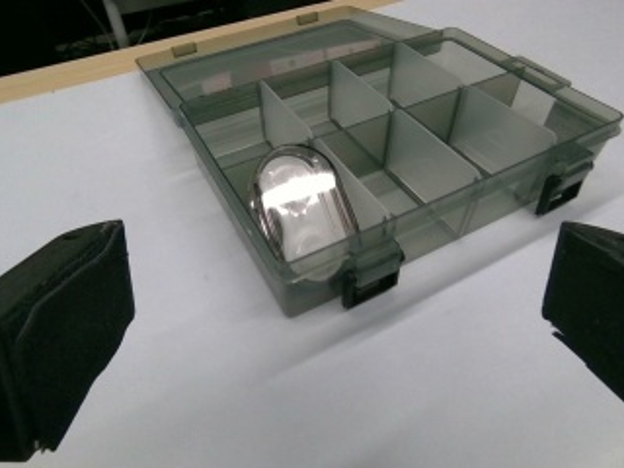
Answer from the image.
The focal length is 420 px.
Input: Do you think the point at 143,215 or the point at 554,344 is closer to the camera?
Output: point at 554,344
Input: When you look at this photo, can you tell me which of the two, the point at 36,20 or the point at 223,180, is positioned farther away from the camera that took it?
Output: point at 36,20
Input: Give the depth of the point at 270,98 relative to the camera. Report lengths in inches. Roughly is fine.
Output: 9
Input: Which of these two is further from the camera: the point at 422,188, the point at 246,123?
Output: point at 246,123
